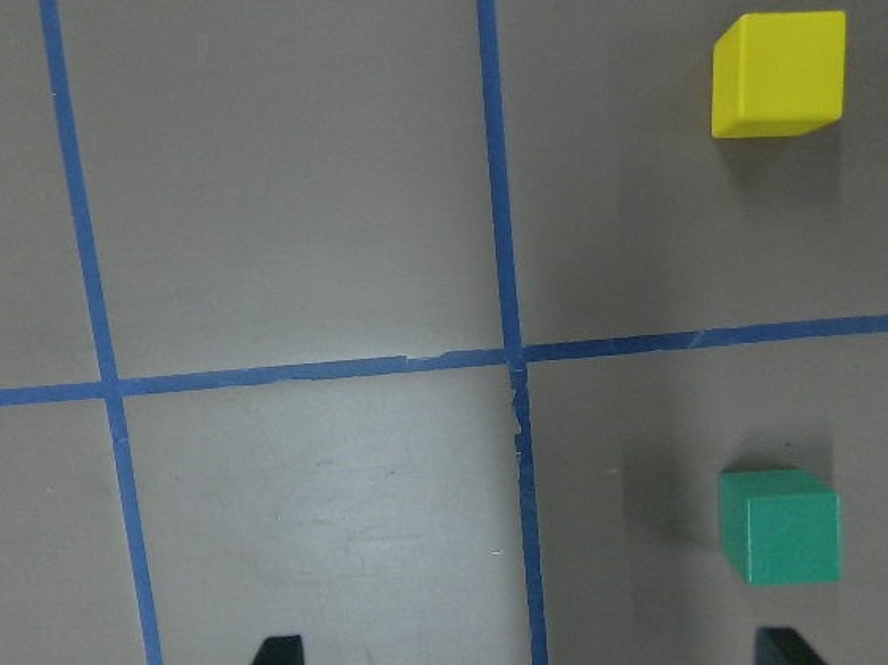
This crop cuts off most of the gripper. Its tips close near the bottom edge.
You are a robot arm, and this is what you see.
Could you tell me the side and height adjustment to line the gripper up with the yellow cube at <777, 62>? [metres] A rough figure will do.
Right: 0.13 m / up: 0.19 m
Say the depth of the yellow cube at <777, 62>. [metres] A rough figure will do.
~0.35 m
